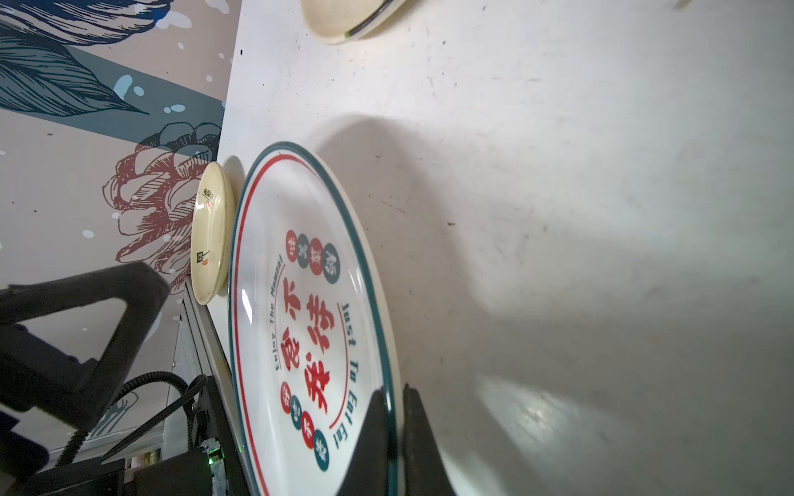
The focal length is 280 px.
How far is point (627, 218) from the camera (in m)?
0.070
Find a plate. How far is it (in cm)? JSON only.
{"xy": [213, 209], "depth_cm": 35.8}
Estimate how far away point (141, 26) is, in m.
0.347
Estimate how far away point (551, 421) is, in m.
0.081
